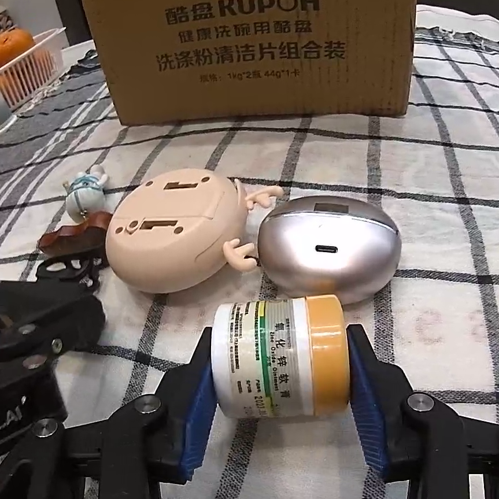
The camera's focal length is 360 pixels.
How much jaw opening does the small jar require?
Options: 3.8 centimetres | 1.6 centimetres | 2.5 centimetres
3.8 centimetres
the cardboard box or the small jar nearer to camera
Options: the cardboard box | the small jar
the small jar
